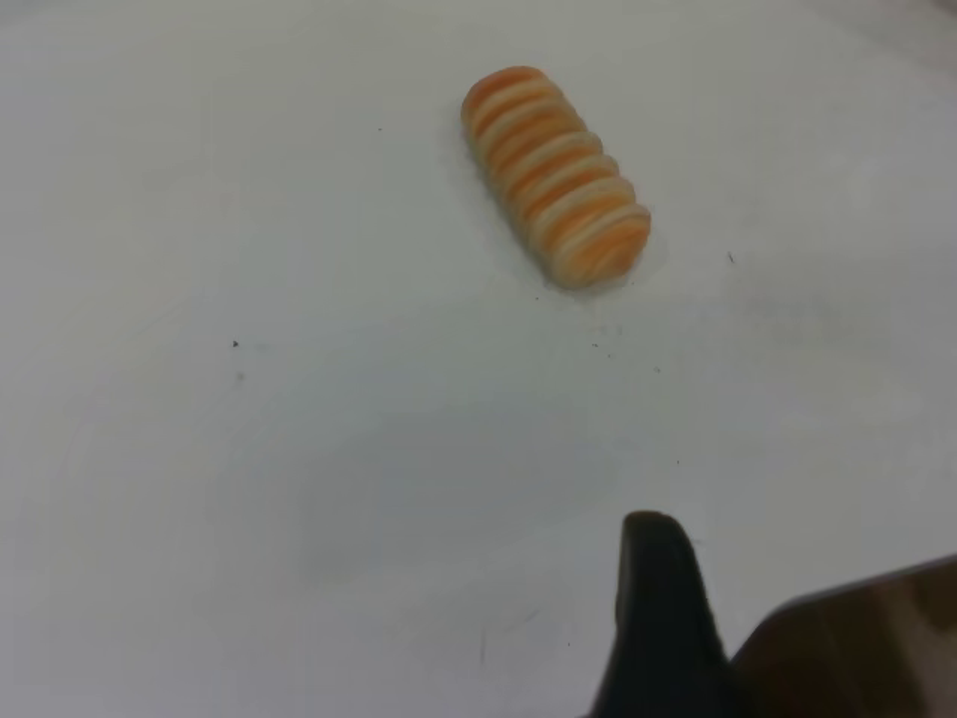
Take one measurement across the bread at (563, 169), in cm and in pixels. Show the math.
Actual span ≈ 6.0 cm
Edge pixels: (507, 207), (601, 145)
Span in pixels = √((601 - 507)² + (207 - 145)²) = 113 px
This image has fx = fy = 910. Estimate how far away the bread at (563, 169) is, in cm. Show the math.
Depth = focal length · actual span / span in pixels = 910 · 6.0 / 113 = 48.3 cm
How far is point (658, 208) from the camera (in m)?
0.520
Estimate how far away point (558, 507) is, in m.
0.443
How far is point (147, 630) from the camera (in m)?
0.428
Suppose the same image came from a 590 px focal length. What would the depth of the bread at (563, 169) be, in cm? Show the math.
Depth = focal length · actual span / span in pixels = 590 · 6.0 / 113 = 31.3 cm
